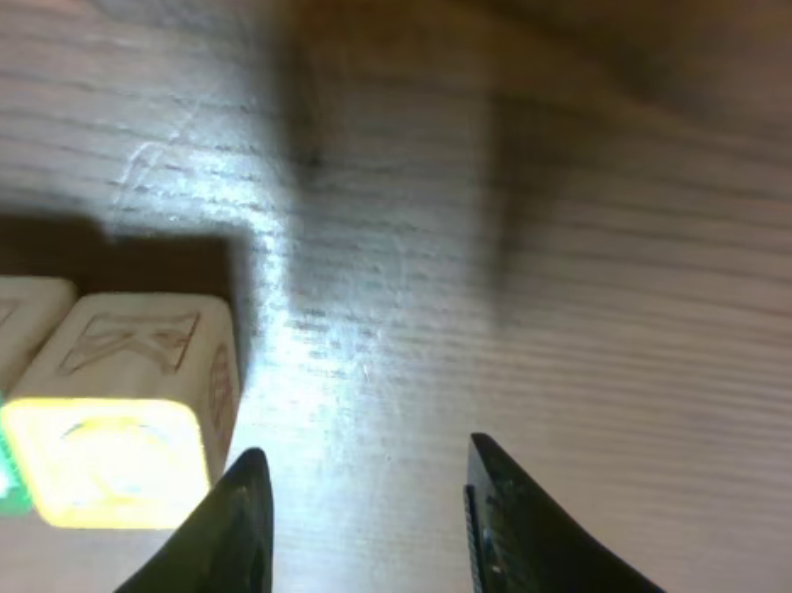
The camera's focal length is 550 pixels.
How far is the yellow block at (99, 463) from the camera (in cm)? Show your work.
Physical span ≈ 3.0 cm
Edge pixels: (19, 463), (206, 463)
Span in pixels = 206 - 19 = 187 px
Depth = focal length × physical span / span in pixels = 550 × 3.0 / 187 = 8.8 cm
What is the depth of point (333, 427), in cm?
12.8
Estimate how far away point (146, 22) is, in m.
0.083
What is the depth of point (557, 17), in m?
0.083
